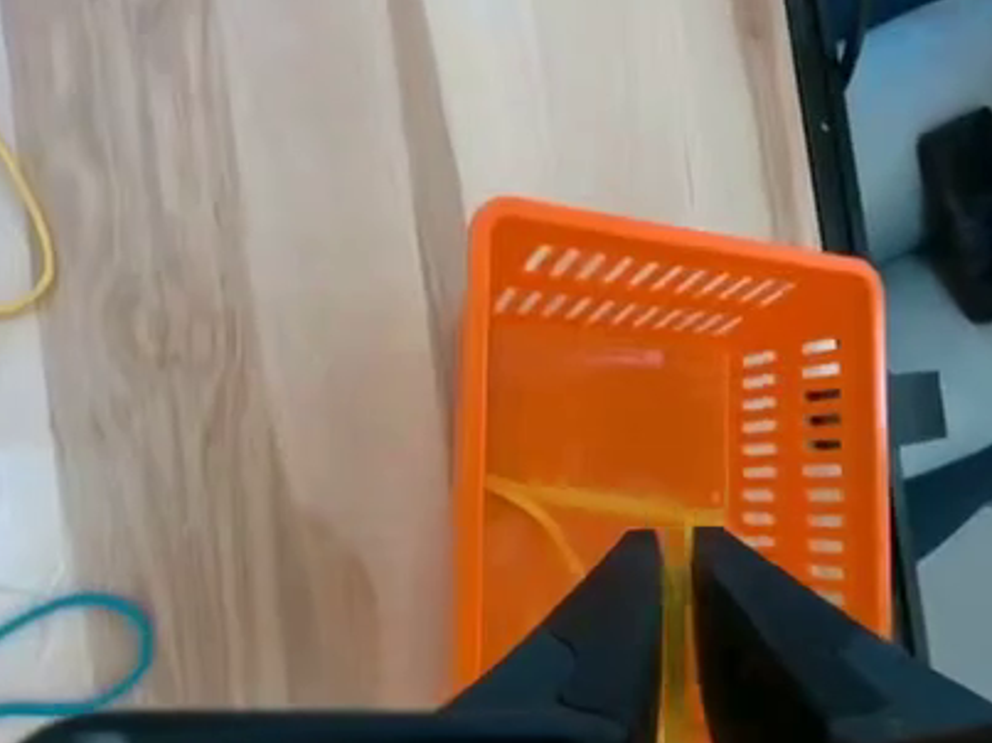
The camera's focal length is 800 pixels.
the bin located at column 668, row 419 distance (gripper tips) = 5.4 in
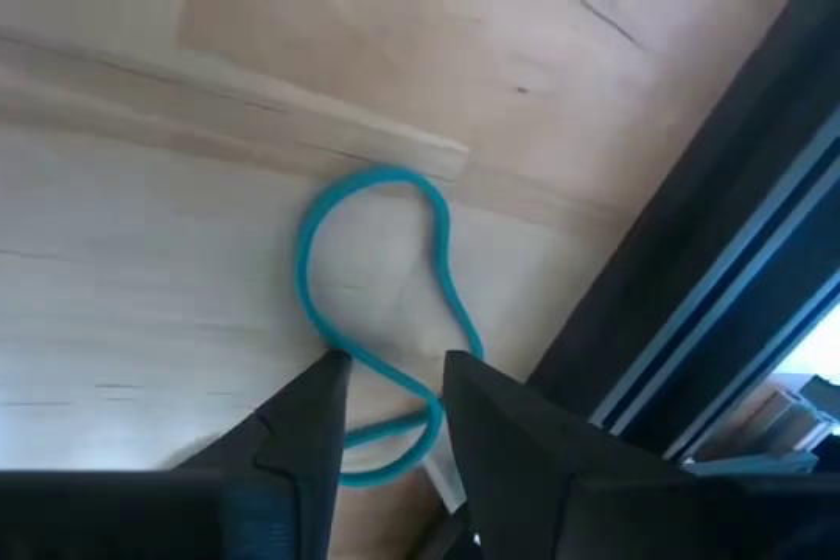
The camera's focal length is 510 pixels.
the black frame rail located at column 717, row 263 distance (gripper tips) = 2.9 in
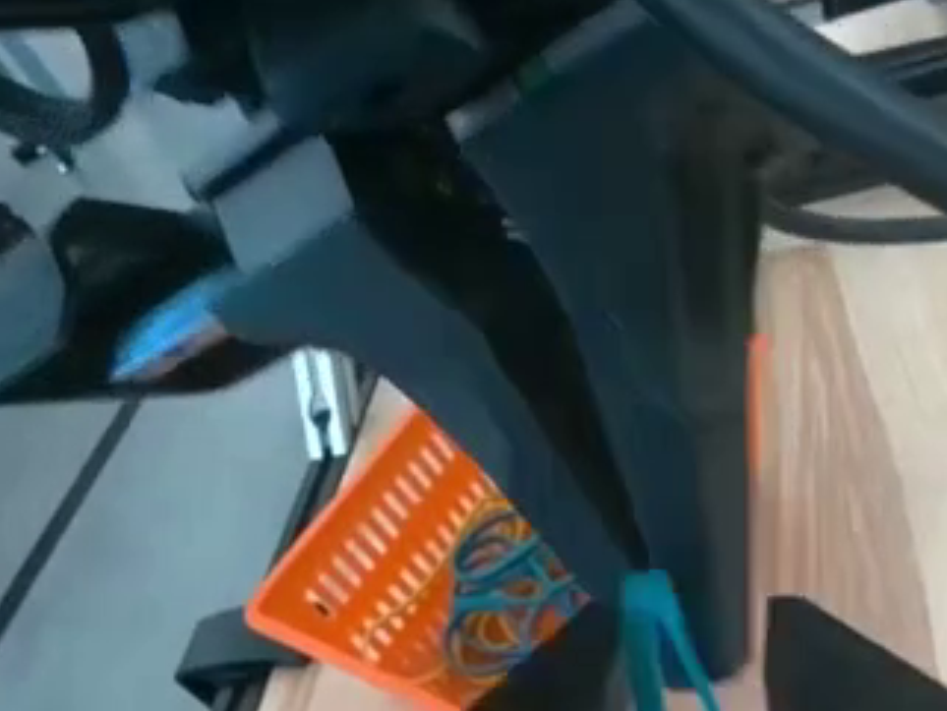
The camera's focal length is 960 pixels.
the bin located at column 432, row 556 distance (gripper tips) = 9.6 in
